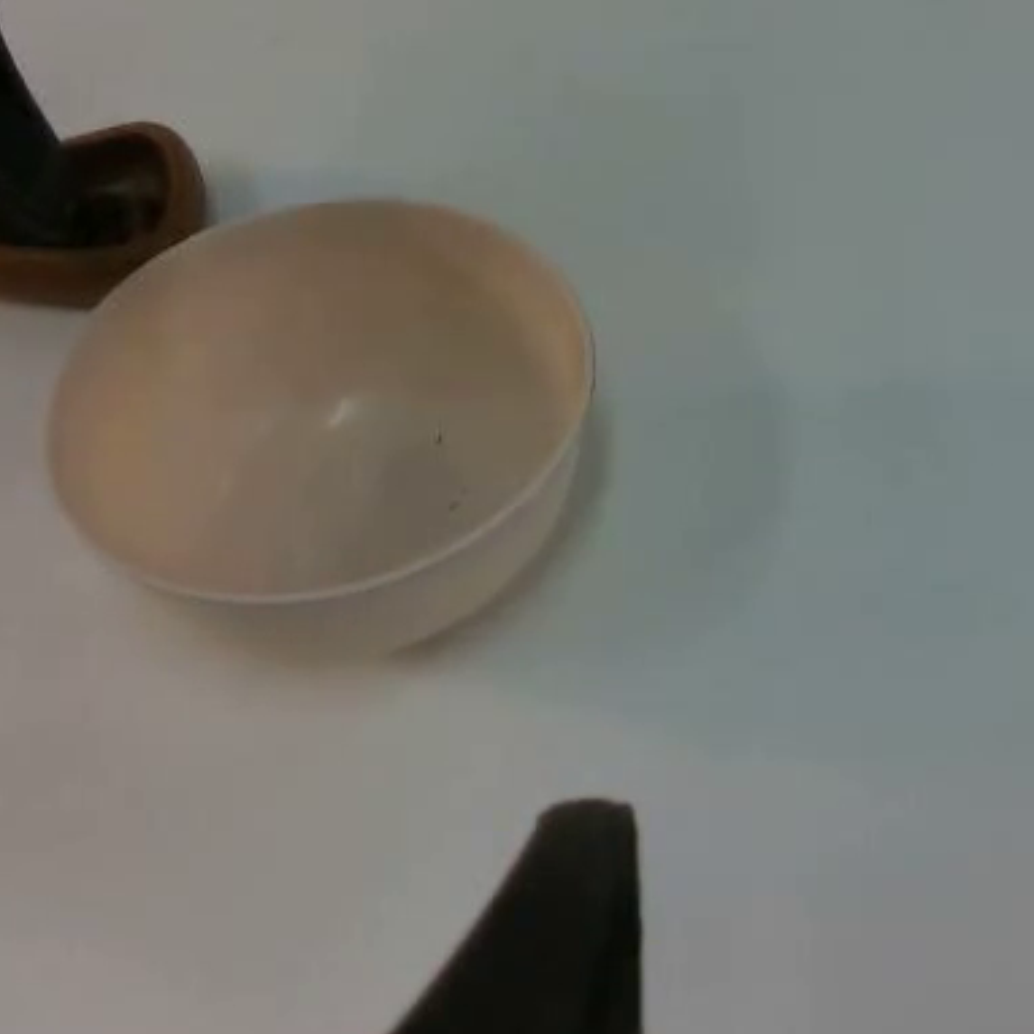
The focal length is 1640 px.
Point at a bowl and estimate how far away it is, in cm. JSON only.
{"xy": [388, 596], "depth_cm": 40.6}
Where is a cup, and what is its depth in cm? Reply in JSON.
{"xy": [101, 207], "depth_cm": 57.0}
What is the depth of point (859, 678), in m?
0.45
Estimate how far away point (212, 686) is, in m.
0.46
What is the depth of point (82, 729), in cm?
45.3
